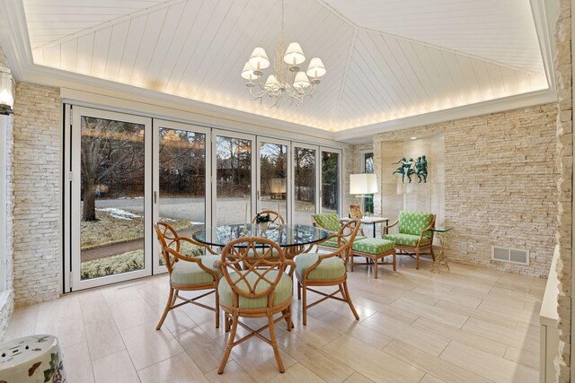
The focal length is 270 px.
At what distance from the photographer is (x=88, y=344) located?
2.27 meters

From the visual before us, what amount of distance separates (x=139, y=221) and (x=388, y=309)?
138 inches

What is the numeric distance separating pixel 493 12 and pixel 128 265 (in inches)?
212

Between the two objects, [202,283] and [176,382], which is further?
[202,283]

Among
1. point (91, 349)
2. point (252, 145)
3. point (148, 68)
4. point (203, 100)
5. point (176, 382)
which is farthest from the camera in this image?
point (252, 145)

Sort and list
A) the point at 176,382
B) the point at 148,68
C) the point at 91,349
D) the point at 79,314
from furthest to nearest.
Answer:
the point at 148,68
the point at 79,314
the point at 91,349
the point at 176,382

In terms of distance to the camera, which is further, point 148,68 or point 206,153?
point 206,153

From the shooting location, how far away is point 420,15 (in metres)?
3.05

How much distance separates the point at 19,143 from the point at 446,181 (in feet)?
20.4

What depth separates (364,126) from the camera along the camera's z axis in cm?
591

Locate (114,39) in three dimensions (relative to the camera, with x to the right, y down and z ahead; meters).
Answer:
(-2.02, -1.78, 3.12)

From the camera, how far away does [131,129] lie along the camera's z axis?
3.82 meters

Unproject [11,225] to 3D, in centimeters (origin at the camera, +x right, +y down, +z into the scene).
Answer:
(-293, 36, 283)

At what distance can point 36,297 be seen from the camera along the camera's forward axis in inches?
121

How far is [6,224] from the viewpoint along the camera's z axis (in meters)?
2.74

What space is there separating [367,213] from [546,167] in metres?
2.89

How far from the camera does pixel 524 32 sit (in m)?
2.94

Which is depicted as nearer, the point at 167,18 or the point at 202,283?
the point at 202,283

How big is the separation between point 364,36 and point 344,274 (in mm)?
3420

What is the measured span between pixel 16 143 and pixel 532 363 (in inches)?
206

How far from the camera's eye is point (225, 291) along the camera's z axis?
2064mm

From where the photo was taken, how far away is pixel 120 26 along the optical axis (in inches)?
120

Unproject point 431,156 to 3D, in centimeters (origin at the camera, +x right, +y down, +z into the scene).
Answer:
(290, -70, 537)
